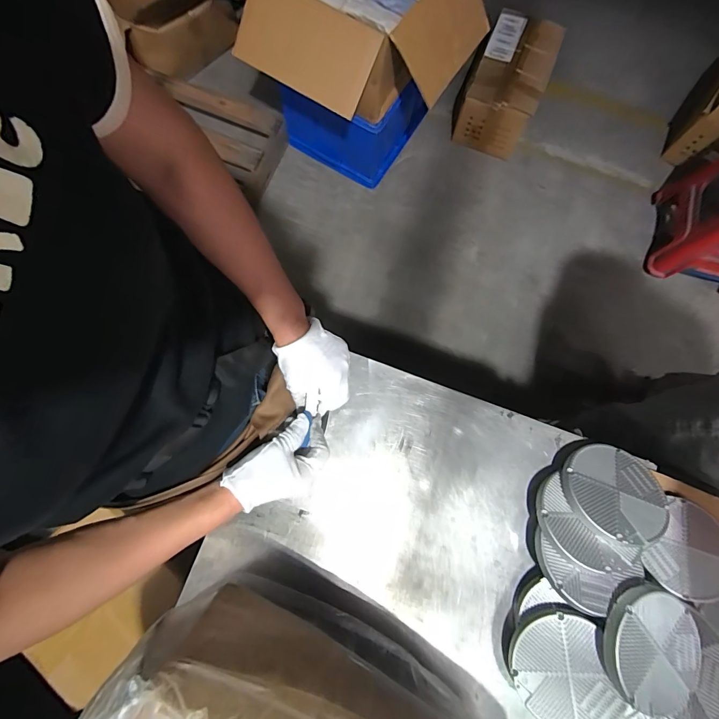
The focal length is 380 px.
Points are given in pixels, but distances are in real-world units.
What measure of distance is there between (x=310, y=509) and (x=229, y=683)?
0.235 m

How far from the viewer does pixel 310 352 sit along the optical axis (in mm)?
451

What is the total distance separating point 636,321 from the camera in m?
1.417

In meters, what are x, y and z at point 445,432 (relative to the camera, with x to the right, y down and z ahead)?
(0.136, 0.116, 0.601)

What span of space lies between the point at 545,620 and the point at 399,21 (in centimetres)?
146.5

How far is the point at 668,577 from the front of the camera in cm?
56.9

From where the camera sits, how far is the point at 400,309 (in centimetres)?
148.4

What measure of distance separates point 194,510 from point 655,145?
6.995ft

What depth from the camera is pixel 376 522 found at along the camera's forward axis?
1.881ft

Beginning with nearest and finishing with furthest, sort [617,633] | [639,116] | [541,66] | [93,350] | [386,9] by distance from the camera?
[93,350], [617,633], [386,9], [541,66], [639,116]

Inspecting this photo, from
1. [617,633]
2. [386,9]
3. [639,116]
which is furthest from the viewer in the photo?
[639,116]

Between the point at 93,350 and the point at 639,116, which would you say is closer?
the point at 93,350

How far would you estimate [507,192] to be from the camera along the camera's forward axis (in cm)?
155.3

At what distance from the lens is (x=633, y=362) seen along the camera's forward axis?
1378 millimetres

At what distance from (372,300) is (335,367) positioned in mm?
1053

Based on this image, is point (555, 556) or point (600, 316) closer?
point (555, 556)

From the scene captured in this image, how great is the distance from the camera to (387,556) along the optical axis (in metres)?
0.563

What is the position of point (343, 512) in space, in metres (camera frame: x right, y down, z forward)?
(-0.024, 0.231, 0.575)

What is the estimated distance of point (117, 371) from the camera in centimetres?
23.2

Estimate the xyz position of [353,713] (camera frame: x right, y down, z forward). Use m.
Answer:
(-0.006, 0.364, 0.390)

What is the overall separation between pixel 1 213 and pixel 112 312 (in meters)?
0.069

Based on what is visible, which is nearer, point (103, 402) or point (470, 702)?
point (103, 402)

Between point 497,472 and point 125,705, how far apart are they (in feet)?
1.673
